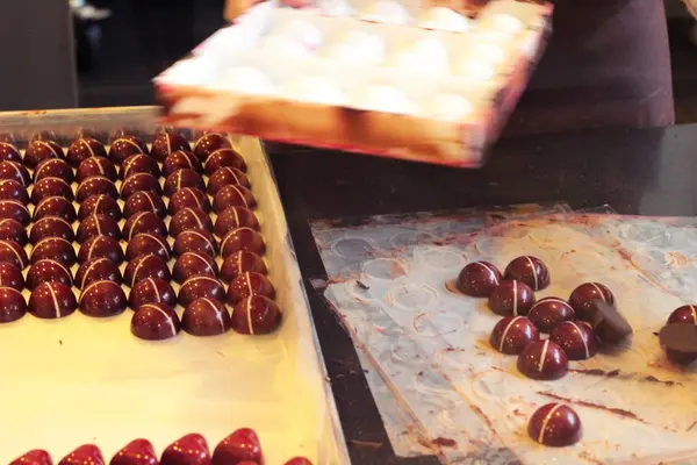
* **the red glazed chocolate bonbon at 554,426 aperture needed:** 0.029 metres
* **camera-to-red glazed chocolate bonbon at 554,426 distance:** 0.742 metres
